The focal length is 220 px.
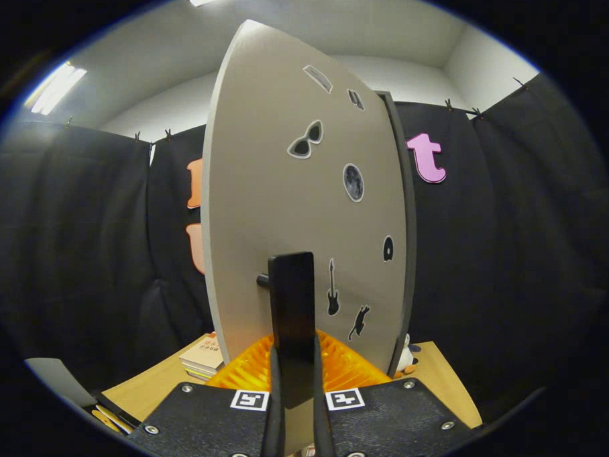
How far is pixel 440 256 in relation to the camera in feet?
2.072

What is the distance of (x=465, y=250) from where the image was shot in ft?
2.009

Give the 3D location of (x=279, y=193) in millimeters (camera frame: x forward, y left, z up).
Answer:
(122, 14, 23)

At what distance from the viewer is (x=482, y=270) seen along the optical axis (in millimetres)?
592

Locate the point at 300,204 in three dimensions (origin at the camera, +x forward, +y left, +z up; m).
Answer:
(0.132, 0.003, 0.017)

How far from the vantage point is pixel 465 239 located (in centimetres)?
61.4

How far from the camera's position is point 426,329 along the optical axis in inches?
24.55

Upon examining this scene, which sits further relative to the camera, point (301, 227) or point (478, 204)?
point (478, 204)

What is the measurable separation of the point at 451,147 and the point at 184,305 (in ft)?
4.275

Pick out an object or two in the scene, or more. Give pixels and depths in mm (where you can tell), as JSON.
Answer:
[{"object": "wooden desk", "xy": [443, 381]}, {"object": "shoe cabinet door", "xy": [289, 213], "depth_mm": 126}, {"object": "dark upright handle", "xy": [292, 314]}]

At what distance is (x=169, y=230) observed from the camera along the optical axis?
32.42 inches

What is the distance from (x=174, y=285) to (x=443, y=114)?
1407mm

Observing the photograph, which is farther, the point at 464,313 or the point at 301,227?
the point at 464,313

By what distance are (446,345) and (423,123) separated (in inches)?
38.24

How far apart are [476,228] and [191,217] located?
3.562 feet

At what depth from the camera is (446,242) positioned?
629 millimetres

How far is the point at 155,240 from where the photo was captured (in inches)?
32.93
